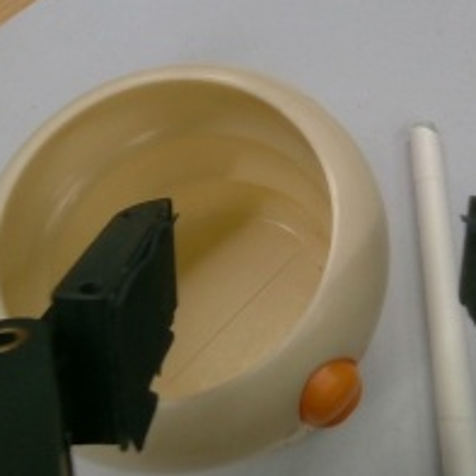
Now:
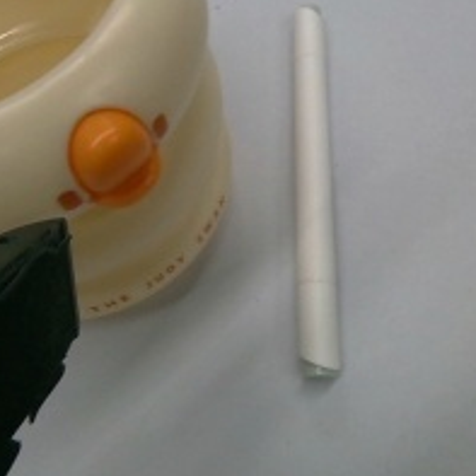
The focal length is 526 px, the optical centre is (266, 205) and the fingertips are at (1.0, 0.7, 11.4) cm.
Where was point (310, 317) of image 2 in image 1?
[454, 455]
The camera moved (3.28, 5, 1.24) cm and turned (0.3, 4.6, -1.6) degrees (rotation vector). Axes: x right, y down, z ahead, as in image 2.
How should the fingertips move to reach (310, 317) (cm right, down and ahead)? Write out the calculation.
In image 1: (454, 455)
Lens distortion: small
Without the rotation = (454, 455) rotated by (-0.3, -4.6, 1.6) degrees = (401, 457)
Shift in y = 457 - 317 = 140 px
Pixels from centre = 457 - 205 = 252 px
Depth = (focal length * move down - pixels from centre * move ahead) / shift = (526 * 5 - 252 * 1.24) / 140 = (2630 - 312.48) / 140 = 2317.52 / 140 = 16.6 cm
Right of the camera = (x - centre x) * depth / focal length = (310 - 266) * 16.6 / 526 = 1.4 cm
Down from the camera = (y - centre y) * depth / focal length = (317 - 205) * 16.6 / 526 = 3.5 cm
Offset = (right, down, depth) - fingertips = (1.4, 3.5, 16.6) - (1.0, 0.7, 11.4) = (0.4, 2.8, 5.2) cm
Between the fingers? no
